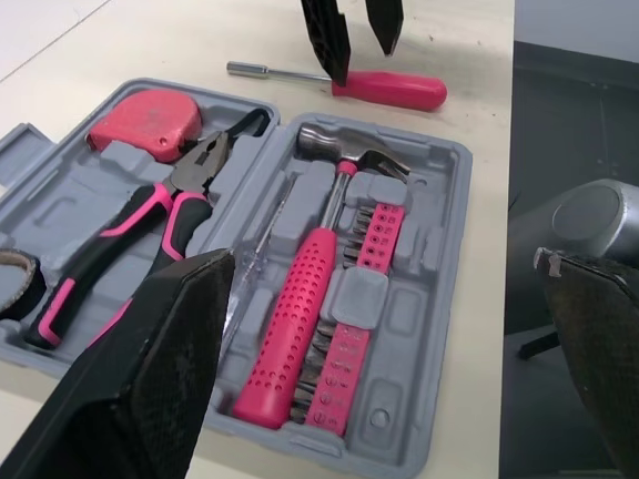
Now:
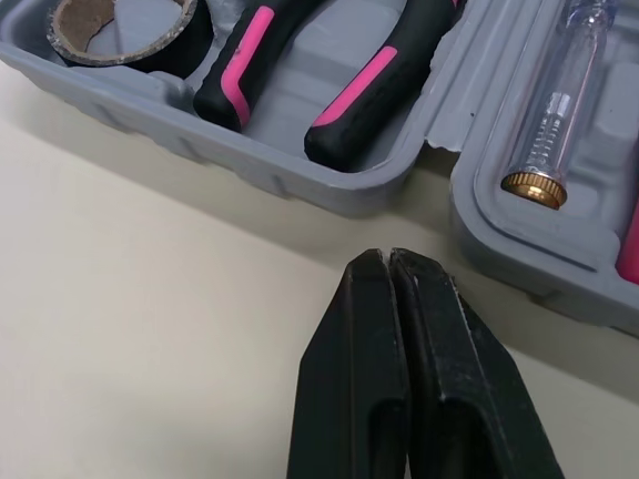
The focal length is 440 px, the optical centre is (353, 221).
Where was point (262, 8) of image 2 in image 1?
[68, 280]
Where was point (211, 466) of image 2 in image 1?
out of view
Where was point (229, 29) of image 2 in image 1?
[53, 286]
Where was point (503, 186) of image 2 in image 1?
hidden
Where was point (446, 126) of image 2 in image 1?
hidden
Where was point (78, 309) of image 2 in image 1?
out of view
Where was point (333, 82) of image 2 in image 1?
[112, 313]
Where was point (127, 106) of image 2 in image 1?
out of view
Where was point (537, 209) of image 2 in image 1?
hidden
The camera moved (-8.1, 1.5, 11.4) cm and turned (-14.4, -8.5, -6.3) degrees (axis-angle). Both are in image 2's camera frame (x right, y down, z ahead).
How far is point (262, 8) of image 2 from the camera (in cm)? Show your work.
Match in image 1: (68, 280)
Lens distortion: small
Without the rotation = (68, 280) rotated by (14.4, 8.5, 6.3) degrees = (153, 143)
Parallax in y = 143 - 8 = 135 px
Pixels from centre = 143 - 221 = -78 px
Depth = (focal length · move down - pixels from centre · move ahead) / parallax = (440 · 1.5 - (-78) · 11.4) / 135 = (660 - (-889.2)) / 135 = 1549.2 / 135 = 11.5 cm
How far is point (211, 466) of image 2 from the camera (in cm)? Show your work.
Match in image 1: out of view, so can't triangulate
Depth ≈ 8.8 cm
